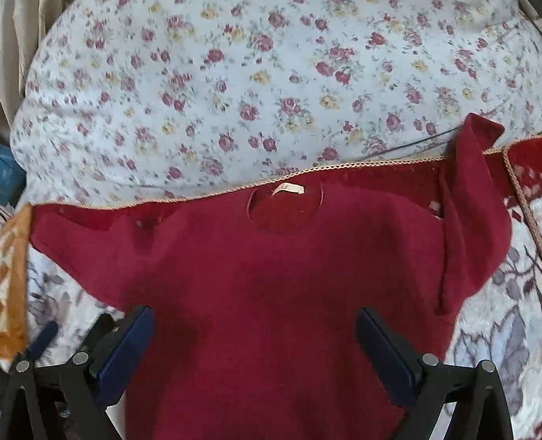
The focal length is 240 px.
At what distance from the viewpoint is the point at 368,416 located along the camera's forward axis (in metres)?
0.135

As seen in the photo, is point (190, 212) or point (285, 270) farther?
point (190, 212)

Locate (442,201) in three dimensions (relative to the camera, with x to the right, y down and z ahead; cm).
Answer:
(23.0, -2.9, 26.3)

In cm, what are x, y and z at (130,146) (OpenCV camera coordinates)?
(-25.8, -14.2, 37.9)

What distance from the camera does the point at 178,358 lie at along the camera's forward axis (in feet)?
0.652

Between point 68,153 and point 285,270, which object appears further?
point 68,153

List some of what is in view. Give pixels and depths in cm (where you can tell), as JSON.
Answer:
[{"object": "small dark red sweater", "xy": [278, 281], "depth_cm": 24.5}, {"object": "thin dark cable", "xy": [416, 143]}, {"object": "pale label", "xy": [296, 189], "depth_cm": 33.0}]

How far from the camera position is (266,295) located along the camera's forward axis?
0.236 m

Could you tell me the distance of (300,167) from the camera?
1.231 feet

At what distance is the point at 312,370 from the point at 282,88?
1.152 feet

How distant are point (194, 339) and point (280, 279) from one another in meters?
0.109

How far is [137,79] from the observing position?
1.094 feet

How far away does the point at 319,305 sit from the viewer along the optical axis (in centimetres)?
21.8

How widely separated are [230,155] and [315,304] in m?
0.262

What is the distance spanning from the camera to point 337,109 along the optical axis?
317 millimetres

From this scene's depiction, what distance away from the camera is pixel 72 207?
42.1 cm

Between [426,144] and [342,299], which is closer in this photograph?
[342,299]

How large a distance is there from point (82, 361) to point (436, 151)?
467 millimetres
